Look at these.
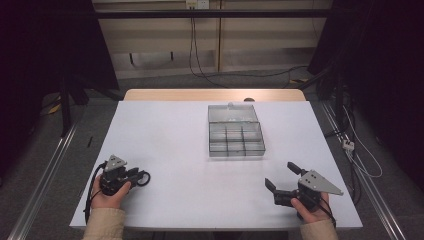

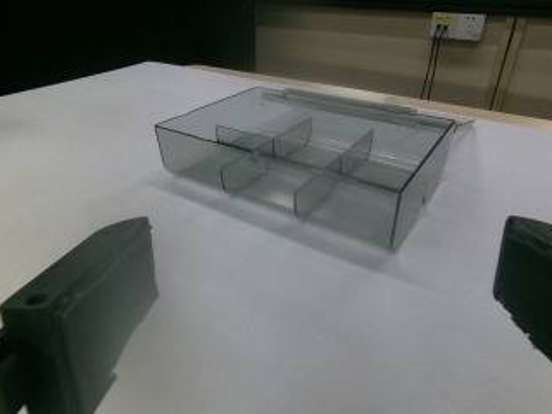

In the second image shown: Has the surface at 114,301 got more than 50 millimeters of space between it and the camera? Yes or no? yes
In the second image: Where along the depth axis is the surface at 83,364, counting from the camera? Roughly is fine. 64 millimeters
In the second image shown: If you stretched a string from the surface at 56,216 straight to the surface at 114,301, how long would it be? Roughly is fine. 217 millimeters
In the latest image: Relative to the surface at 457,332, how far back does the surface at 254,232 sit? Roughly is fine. 70 millimeters
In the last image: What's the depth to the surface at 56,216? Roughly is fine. 257 millimeters
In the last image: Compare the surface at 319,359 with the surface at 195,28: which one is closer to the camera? the surface at 319,359
